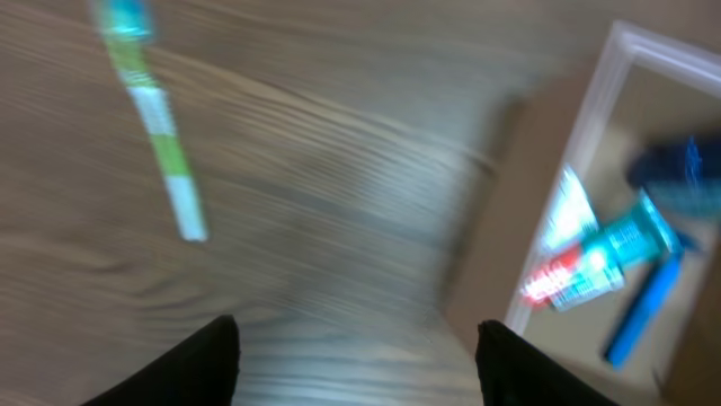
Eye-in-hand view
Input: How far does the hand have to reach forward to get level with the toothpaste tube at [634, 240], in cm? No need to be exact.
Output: 15 cm
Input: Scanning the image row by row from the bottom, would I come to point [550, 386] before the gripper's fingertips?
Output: yes
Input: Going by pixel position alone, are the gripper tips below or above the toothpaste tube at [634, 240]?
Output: below
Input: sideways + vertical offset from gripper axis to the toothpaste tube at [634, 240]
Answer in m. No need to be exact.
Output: right 0.19 m / down 0.06 m
